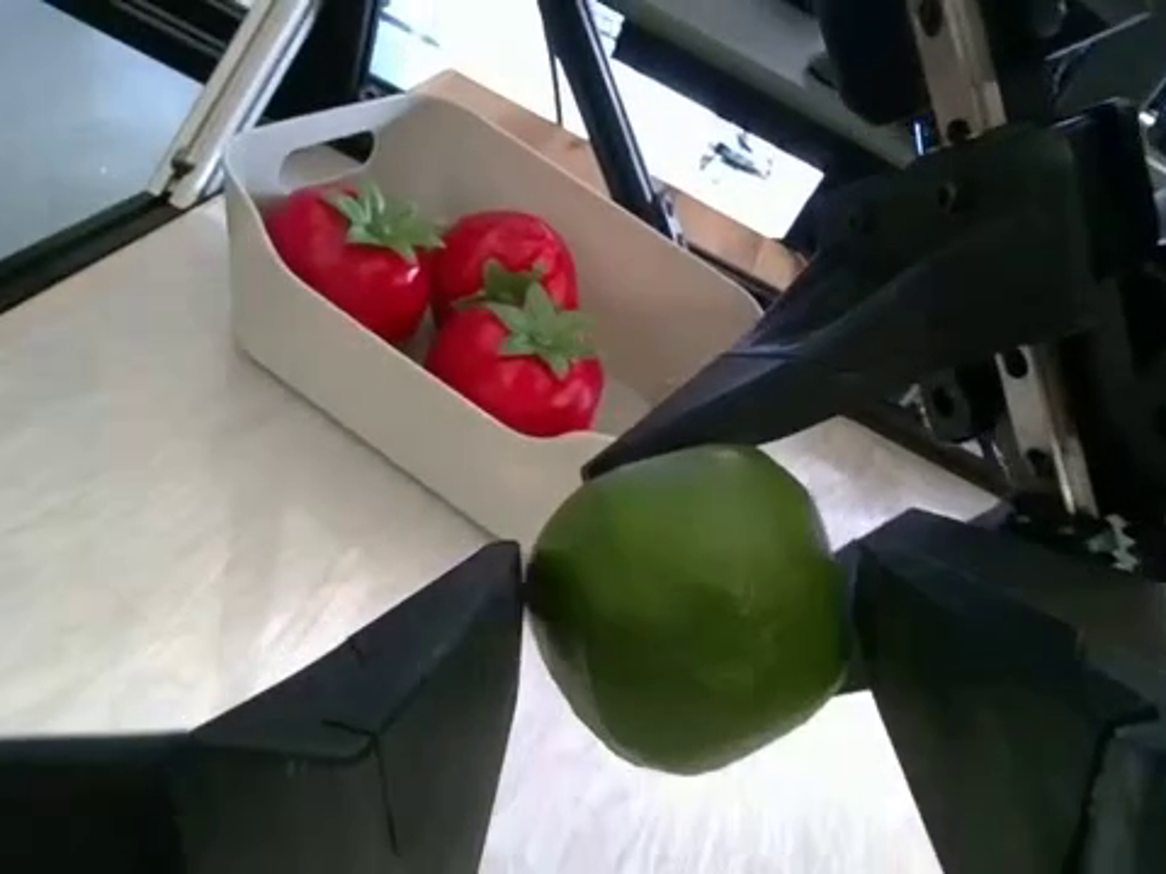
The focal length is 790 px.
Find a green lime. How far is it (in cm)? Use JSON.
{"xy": [688, 581], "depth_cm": 9.2}
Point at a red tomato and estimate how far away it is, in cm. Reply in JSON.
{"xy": [348, 234], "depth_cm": 30.1}
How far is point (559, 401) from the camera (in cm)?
29.5
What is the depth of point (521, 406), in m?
0.291
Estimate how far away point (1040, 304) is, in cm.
11.8
